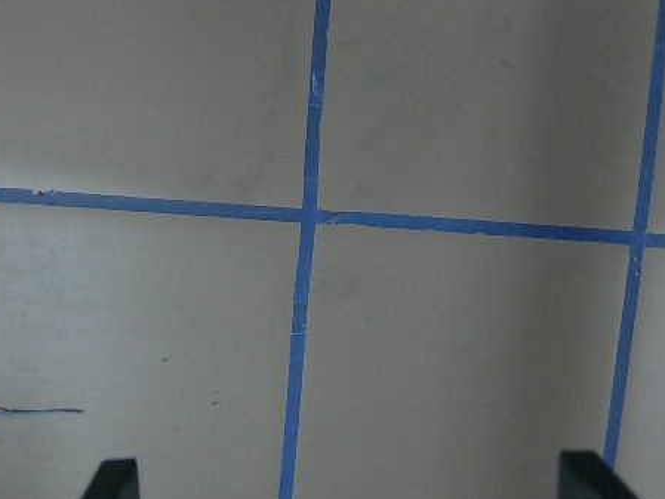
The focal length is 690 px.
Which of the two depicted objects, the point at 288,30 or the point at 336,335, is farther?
the point at 336,335

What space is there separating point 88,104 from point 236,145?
104 millimetres

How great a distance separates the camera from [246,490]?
0.509m

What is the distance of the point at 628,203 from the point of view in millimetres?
504

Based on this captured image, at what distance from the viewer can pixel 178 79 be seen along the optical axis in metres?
0.461

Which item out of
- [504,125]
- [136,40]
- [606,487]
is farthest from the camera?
[504,125]

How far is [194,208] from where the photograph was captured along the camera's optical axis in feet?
1.559

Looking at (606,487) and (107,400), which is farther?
(107,400)

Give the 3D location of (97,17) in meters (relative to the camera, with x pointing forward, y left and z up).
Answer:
(0.450, 0.158, 0.156)

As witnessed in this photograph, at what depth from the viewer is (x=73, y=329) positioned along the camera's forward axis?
0.480m

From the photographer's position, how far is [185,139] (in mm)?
468

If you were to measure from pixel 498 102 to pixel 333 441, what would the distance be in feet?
0.885

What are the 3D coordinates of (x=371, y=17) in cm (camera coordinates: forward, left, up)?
(46.7, -2.6, 15.9)

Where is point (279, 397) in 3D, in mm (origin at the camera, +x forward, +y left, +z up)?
(501, 39, -107)

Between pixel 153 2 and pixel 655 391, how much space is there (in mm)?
456

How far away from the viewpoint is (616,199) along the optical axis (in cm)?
50.3

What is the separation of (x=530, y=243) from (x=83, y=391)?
33.6 centimetres

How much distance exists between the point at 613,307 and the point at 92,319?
1.229 feet

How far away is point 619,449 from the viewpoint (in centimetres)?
53.2

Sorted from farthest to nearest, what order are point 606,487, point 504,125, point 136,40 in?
1. point 504,125
2. point 136,40
3. point 606,487

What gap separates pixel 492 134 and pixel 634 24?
12.4 centimetres

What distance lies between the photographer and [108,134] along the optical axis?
0.462 meters
